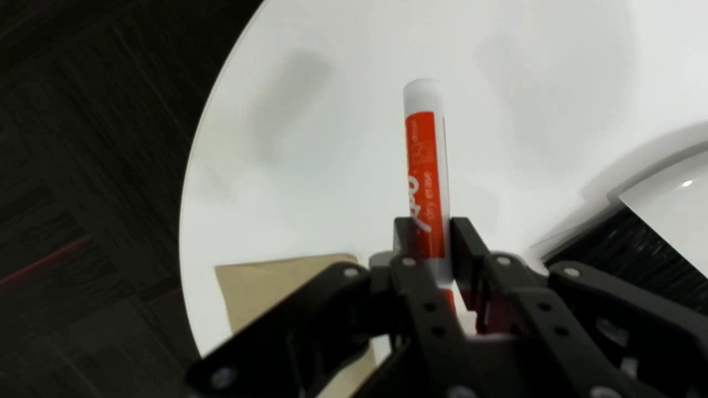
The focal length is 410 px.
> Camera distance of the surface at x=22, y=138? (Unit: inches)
40.4in
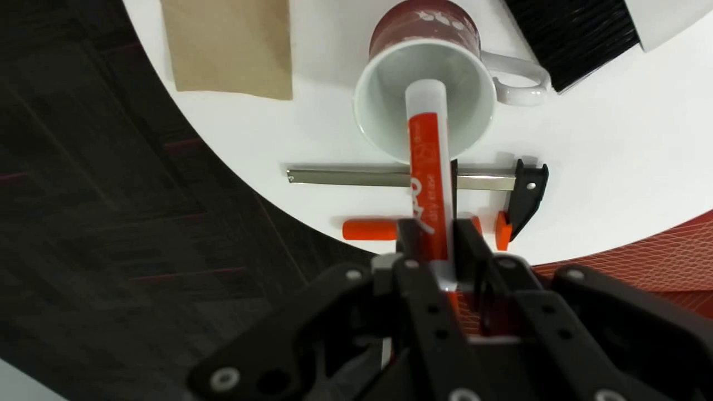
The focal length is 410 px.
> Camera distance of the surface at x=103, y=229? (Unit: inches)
65.0in
